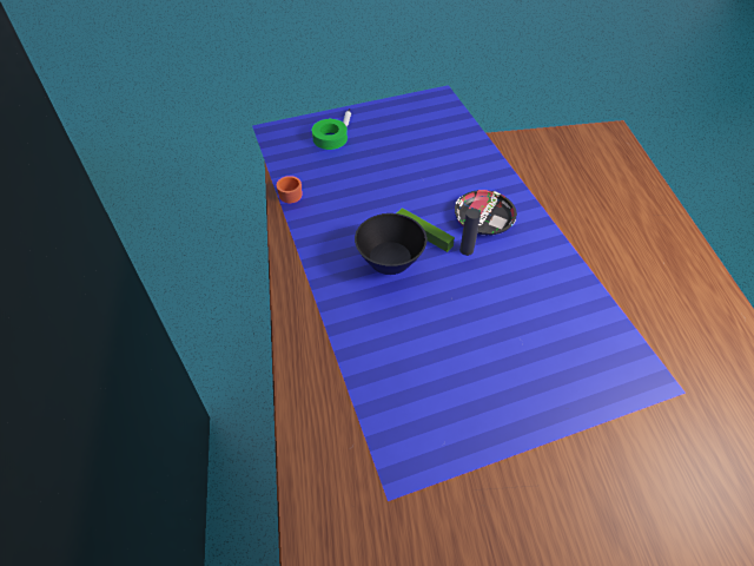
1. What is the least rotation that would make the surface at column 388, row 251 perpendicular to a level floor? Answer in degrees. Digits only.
90
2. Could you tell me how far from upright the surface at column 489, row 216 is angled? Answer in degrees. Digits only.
90
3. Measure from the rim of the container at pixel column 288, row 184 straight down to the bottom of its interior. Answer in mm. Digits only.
20
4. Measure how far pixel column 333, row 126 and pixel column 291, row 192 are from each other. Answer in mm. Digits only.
179
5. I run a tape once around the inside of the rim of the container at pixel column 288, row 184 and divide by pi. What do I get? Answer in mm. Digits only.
30
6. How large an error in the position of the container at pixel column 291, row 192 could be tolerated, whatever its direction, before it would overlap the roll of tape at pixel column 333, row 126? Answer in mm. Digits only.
101
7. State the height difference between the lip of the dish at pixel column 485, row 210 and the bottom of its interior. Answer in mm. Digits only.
11
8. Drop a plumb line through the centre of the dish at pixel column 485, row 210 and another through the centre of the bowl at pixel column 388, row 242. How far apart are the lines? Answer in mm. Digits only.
161
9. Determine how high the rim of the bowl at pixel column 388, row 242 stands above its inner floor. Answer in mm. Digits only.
37
